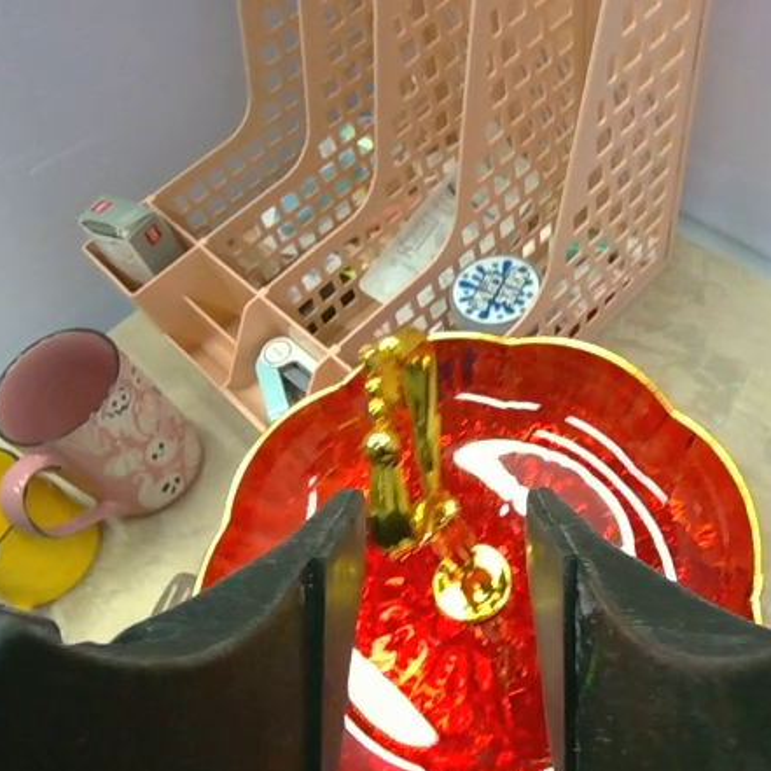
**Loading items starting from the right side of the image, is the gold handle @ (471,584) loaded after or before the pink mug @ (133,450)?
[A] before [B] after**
[A] before

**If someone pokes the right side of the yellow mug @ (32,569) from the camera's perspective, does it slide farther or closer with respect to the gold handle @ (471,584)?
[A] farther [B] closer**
[A] farther

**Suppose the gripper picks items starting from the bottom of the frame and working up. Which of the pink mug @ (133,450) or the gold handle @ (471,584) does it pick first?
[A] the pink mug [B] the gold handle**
[B] the gold handle

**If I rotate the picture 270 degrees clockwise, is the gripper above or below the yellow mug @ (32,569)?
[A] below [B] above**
[B] above

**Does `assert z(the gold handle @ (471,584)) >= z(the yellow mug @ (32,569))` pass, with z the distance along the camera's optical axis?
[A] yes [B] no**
[B] no

